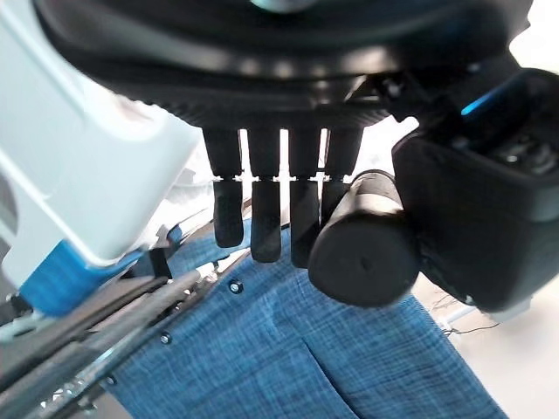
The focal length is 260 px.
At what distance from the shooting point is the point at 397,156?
70 millimetres

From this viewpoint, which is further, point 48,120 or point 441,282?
point 48,120

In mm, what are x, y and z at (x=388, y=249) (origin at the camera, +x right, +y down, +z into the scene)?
(26, 8, 72)

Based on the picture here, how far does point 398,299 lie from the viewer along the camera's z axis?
0.078m

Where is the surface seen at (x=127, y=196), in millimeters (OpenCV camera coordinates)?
(-124, -17, 199)

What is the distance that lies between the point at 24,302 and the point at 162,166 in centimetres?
16.6

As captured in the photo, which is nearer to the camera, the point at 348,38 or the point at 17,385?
the point at 348,38

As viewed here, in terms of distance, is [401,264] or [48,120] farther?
[48,120]

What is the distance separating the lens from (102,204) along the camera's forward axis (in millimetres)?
203

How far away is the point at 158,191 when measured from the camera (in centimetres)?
20.2

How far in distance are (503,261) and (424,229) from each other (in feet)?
0.059

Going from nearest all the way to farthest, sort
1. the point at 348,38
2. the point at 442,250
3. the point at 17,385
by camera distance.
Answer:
the point at 348,38 < the point at 442,250 < the point at 17,385

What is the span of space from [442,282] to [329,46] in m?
0.065

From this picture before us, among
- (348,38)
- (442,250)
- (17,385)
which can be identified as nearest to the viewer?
(348,38)

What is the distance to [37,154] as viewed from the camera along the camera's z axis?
20.1cm

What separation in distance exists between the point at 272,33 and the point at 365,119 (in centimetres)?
4.2

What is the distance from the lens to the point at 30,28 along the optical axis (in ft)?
0.558

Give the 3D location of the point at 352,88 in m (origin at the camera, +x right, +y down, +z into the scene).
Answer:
(0.014, -0.031, 0.063)

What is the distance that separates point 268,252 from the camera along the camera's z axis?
12.7 centimetres

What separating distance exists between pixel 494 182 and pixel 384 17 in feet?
0.116

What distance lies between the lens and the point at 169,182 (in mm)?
201

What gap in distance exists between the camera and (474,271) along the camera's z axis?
0.206 feet
